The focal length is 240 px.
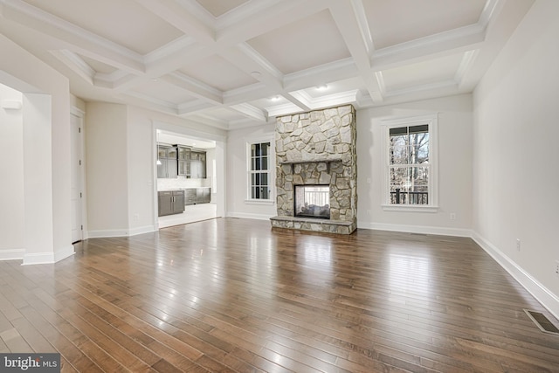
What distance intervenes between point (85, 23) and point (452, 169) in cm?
632

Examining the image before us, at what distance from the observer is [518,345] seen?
5.55 ft

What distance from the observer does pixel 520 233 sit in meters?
2.81

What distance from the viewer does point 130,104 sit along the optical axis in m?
5.31

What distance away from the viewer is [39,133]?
3.51 m

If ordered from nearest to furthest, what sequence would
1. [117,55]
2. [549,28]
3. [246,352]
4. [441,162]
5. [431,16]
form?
[246,352] < [549,28] < [431,16] < [117,55] < [441,162]

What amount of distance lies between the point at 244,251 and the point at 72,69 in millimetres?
3749

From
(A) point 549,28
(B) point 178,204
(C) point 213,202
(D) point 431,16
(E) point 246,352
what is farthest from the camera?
(C) point 213,202

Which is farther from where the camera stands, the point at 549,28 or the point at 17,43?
the point at 17,43

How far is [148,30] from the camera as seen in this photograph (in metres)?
2.95

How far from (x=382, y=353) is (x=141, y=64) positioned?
4.47 meters

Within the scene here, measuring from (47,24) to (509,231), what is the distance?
5957 millimetres

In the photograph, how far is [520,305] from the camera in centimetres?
223

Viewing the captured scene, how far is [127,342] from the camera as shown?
5.75 feet

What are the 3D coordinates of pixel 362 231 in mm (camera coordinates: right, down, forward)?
(1849, 1007, 5418)

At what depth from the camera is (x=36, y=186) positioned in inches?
139

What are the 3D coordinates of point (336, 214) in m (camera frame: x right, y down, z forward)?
(1.34, 0.65, 5.71)

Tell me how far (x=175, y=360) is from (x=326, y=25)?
3.53 metres

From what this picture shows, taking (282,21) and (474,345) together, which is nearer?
(474,345)

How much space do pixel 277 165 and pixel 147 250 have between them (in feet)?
11.8

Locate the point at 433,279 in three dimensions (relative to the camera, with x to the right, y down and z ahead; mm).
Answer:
(1778, 1068, 2820)

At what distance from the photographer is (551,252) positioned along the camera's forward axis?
2199 millimetres

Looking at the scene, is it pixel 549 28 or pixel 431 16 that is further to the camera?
pixel 431 16
